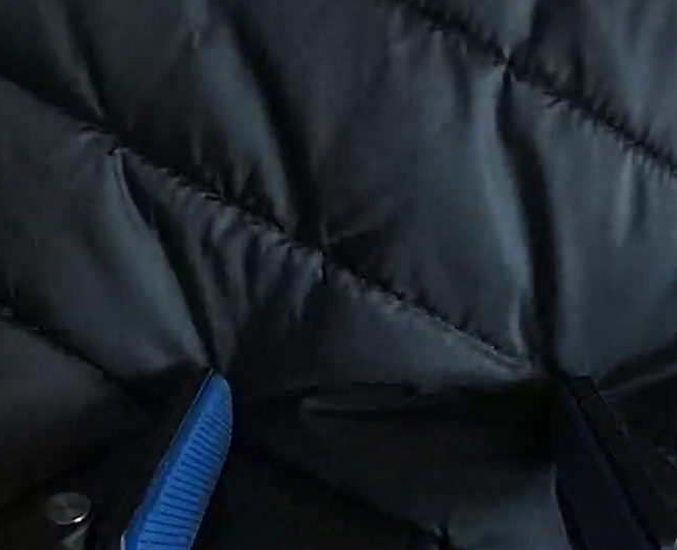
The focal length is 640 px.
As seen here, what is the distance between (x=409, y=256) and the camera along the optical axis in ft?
0.373

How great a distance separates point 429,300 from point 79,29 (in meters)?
0.093

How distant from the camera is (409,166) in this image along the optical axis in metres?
0.113

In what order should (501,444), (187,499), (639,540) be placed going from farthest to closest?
1. (501,444)
2. (187,499)
3. (639,540)

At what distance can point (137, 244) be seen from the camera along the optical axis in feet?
0.409

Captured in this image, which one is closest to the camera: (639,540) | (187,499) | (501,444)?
(639,540)

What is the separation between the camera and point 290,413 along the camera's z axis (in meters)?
0.124

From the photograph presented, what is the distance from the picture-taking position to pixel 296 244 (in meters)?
0.118

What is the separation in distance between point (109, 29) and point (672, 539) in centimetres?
13.4

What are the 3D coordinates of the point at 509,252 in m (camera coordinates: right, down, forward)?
(0.030, -0.004, 0.111)

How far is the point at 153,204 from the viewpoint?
12.3 cm

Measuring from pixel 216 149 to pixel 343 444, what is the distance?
6.1 centimetres

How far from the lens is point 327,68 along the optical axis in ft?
0.375

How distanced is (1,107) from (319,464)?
10.6 centimetres

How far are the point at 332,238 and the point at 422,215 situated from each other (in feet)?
0.056

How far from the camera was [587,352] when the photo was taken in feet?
0.365

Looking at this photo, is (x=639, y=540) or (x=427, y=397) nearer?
(x=639, y=540)

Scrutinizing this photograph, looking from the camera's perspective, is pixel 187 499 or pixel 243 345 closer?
pixel 187 499

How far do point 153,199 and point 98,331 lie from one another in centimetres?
3.1

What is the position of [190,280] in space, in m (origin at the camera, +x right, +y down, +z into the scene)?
(-0.029, 0.001, 0.124)

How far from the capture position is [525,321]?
0.371 ft

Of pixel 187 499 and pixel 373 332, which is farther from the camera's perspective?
pixel 373 332

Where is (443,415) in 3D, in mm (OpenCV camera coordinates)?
(20, 27, 119)
